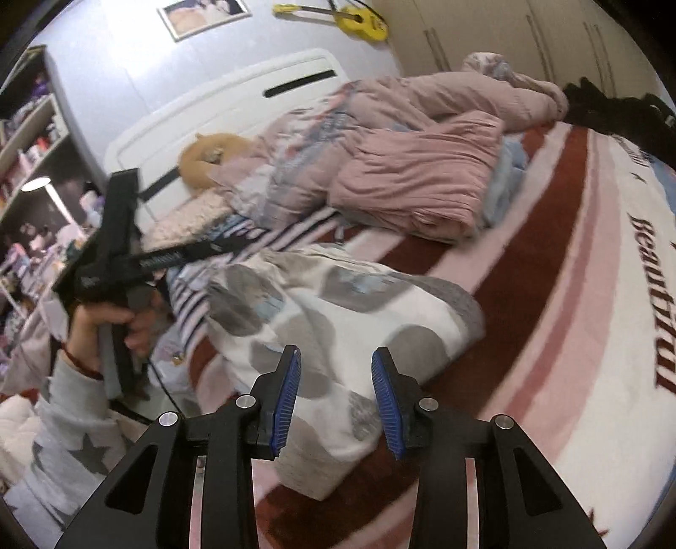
Please determine whether the orange plush at 207,156 is closer to the camera than the pants at 338,312. Return JSON.
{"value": false}
Is the white headboard at 220,97 farther from the camera than the spot at pixel 493,191, or is it the other way around? Return JSON.
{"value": "white headboard at 220,97"}
What's farther from the viewpoint: the spot at pixel 324,137 or the spot at pixel 418,108? Return JSON.
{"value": "spot at pixel 324,137"}
what depth is the spot at pixel 300,94 at
(in centimetres) Return JSON.
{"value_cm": 114.7}
I need to know: is the spot at pixel 352,387 over 30 cm from the camera? Return JSON.
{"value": false}
